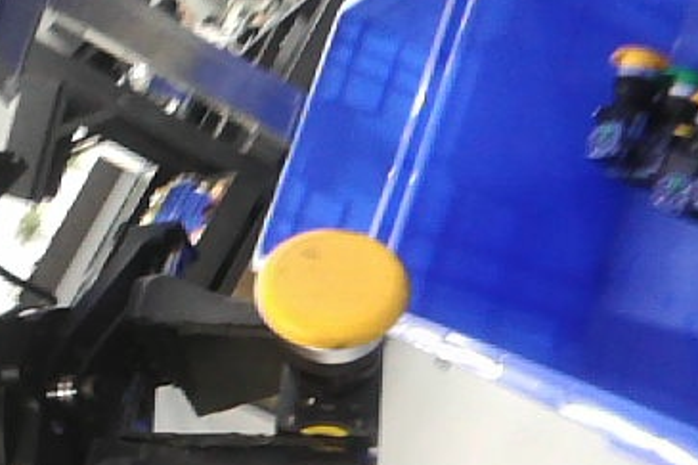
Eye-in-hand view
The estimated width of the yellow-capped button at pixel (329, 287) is 1.5 inches.
